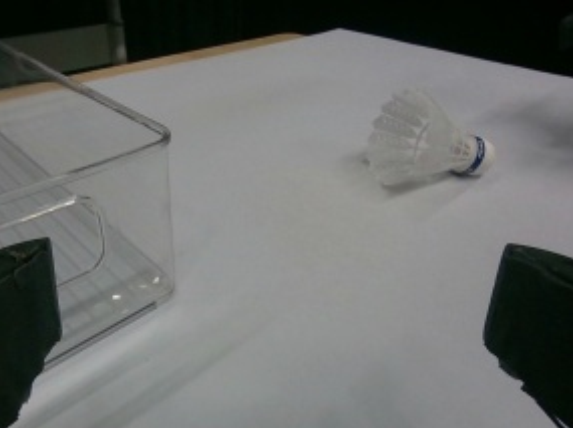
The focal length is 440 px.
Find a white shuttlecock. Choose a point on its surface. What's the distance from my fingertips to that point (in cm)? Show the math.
Where the fingertips would meet: at (268, 270), depth ≈ 11.4 cm
White shuttlecock: at (421, 137), depth ≈ 26.8 cm
Forward = object depth − fingertip depth = 26.8 − 11.4 = 15.4 cm
Right of the fingertips ≈ 10.7 cm
Down from the fingertips ≈ -7.2 cm
Straight-line distance = √(forward² + right² + down²) = √(15.4² + 10.7² + (-7.2)²) = 20.1 cm
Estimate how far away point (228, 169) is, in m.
0.302
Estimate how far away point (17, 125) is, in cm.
29.3
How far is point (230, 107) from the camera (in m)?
0.396
